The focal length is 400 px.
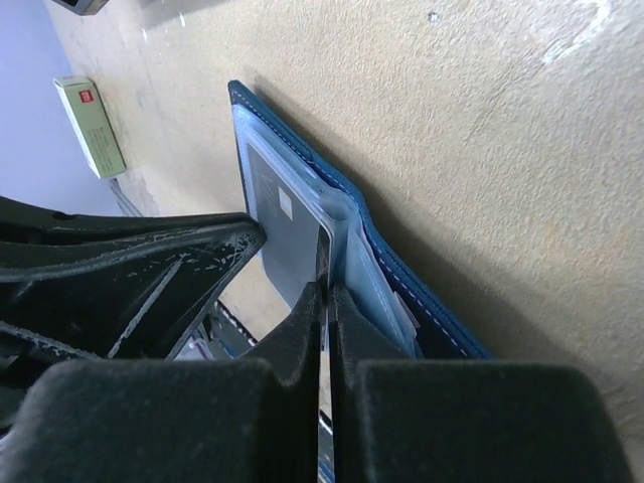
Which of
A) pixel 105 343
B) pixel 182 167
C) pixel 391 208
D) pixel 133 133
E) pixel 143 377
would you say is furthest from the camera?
pixel 133 133

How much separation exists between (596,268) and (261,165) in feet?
0.375

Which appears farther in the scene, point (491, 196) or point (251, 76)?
point (251, 76)

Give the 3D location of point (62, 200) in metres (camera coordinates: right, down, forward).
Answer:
(-0.435, -0.075, 0.638)

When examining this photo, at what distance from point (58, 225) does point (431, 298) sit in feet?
0.482

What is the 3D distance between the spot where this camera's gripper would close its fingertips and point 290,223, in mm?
28

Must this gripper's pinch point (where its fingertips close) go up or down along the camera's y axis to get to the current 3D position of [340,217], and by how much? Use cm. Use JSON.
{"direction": "up", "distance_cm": 2.5}

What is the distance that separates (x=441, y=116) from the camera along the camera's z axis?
0.310 feet

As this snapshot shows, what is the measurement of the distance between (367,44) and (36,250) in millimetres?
132

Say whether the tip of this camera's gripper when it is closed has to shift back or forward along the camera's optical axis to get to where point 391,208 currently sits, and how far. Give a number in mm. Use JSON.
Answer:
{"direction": "back", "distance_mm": 27}

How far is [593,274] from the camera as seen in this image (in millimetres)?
80

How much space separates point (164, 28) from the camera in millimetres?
213

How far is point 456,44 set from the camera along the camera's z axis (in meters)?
0.084

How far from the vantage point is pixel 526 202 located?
8.6cm

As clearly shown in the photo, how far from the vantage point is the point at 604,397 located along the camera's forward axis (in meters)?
0.090

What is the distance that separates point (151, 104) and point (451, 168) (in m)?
0.268

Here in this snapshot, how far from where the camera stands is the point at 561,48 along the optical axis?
0.226 ft

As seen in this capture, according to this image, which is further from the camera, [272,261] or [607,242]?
[272,261]

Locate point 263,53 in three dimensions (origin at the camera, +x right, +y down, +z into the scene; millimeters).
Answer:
(-24, -72, 146)

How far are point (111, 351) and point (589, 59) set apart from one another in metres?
0.176

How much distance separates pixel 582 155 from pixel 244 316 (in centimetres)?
29.2

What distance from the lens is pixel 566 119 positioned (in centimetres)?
7.3

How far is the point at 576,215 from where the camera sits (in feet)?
0.257

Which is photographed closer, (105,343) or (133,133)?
(105,343)

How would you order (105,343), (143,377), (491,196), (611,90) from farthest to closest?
(105,343) → (491,196) → (611,90) → (143,377)

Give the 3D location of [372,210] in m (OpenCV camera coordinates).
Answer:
(0.015, -0.012, 0.131)

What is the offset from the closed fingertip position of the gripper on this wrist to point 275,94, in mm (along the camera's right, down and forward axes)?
(-19, -74, 1)
